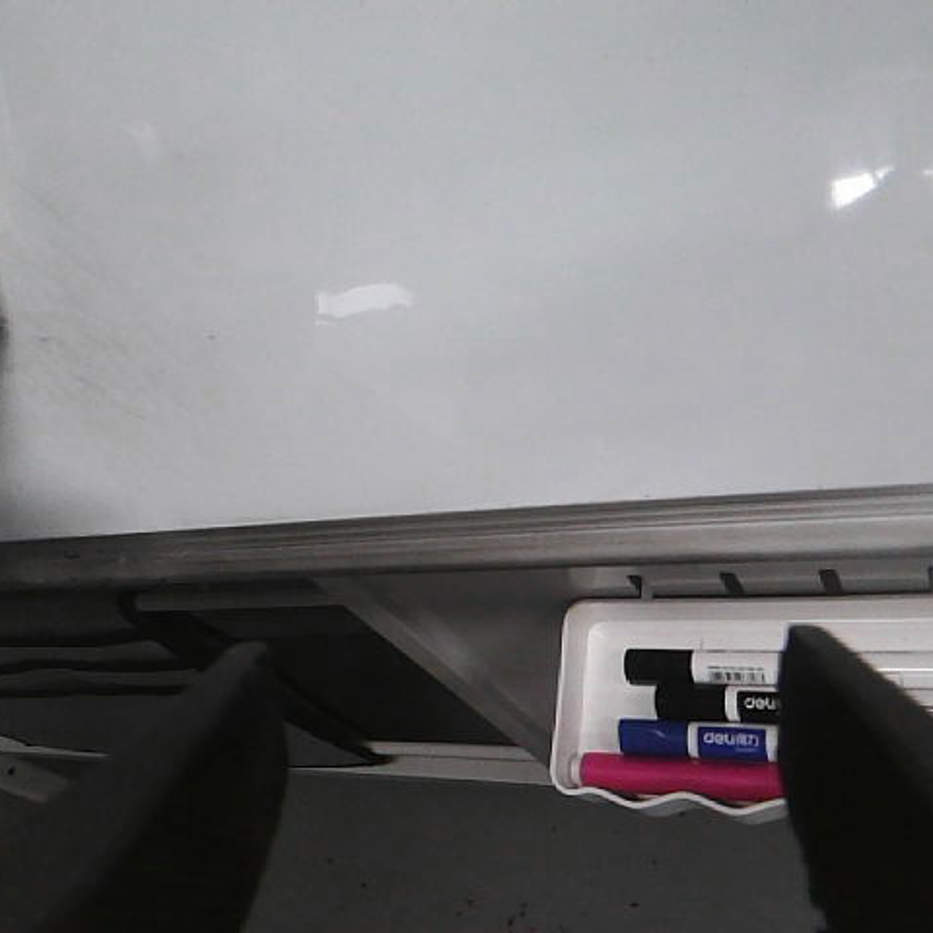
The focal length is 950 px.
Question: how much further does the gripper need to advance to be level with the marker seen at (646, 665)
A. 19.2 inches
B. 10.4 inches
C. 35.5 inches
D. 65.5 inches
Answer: B

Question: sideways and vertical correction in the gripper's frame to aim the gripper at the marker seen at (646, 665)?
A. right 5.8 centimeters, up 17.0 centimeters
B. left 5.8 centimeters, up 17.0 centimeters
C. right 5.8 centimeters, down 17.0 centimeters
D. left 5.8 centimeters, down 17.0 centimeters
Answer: C

